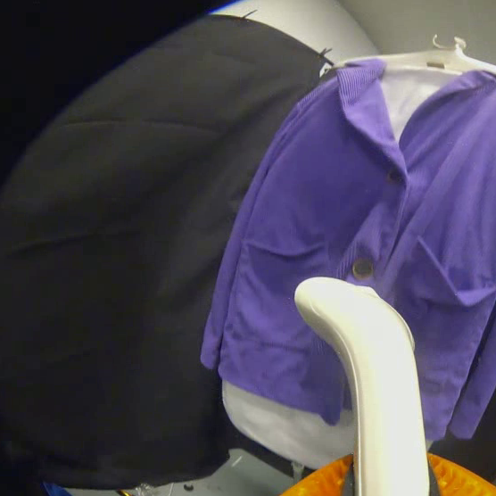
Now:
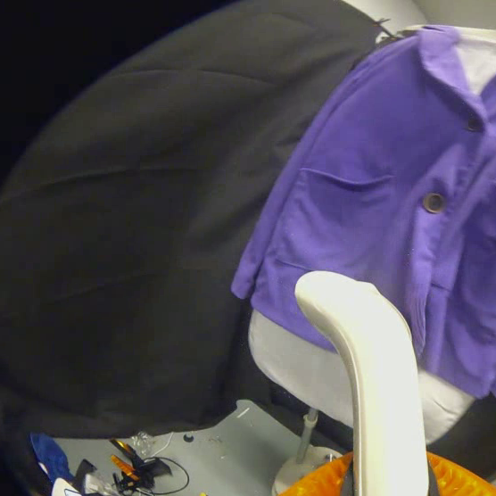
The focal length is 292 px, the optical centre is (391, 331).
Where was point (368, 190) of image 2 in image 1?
[305, 259]
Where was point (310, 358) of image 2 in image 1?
[281, 418]
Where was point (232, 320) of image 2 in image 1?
[208, 381]
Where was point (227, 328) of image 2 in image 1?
[206, 387]
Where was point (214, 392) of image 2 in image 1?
[205, 443]
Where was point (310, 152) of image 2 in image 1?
[249, 222]
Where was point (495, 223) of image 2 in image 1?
[422, 282]
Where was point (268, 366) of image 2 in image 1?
[246, 427]
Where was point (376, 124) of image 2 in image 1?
[304, 189]
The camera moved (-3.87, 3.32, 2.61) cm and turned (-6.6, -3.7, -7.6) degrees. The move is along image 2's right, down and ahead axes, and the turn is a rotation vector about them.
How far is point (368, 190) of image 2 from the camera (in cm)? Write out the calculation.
Match in image 1: (305, 259)
Lens distortion: too large to triangulate
Depth ≈ 27.8 cm
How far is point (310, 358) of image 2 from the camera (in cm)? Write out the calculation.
Match in image 1: (281, 418)
Lens distortion: too large to triangulate
Depth ≈ 35.9 cm
